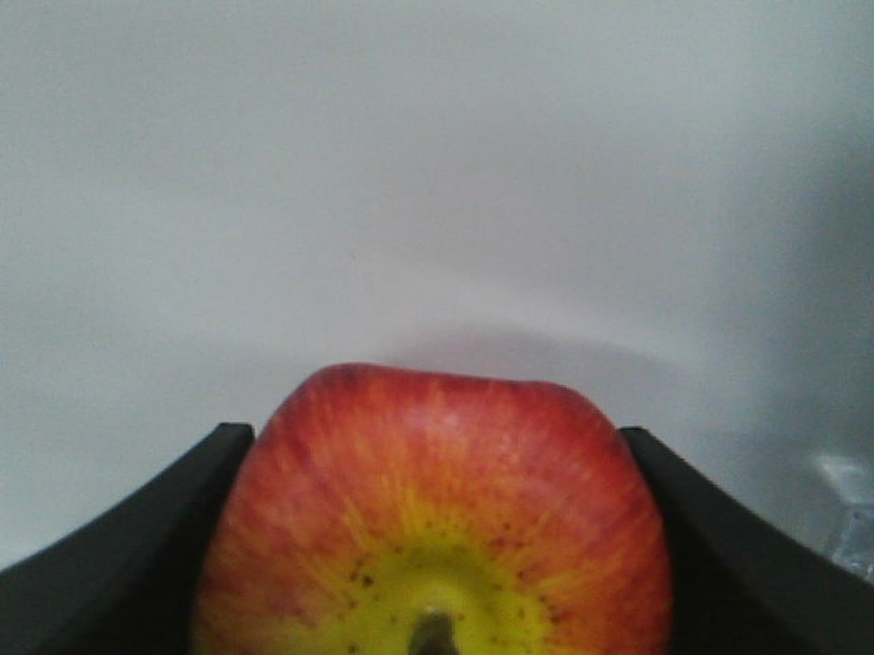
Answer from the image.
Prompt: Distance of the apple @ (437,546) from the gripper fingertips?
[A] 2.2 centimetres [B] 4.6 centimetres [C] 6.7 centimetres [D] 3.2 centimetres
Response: D

